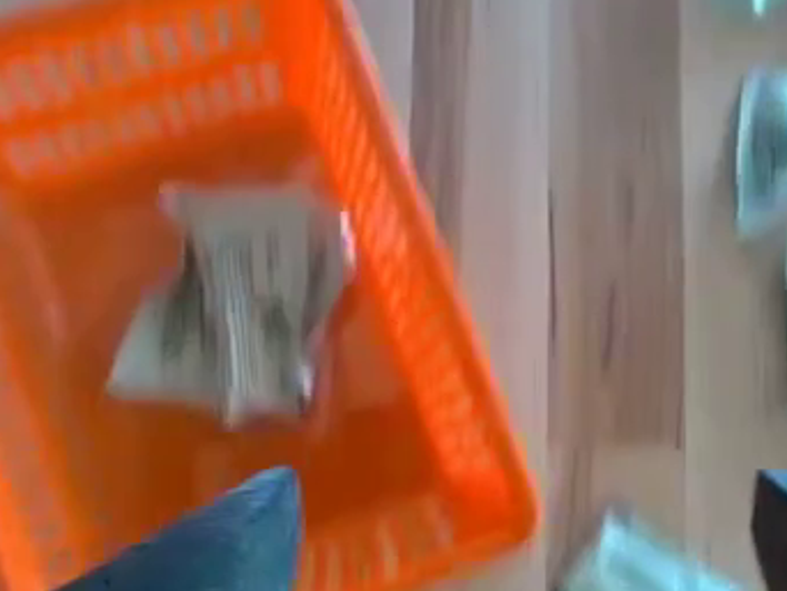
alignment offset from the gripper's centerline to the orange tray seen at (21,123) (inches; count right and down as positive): [-4.9, -1.9]
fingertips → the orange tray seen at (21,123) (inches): 6.7
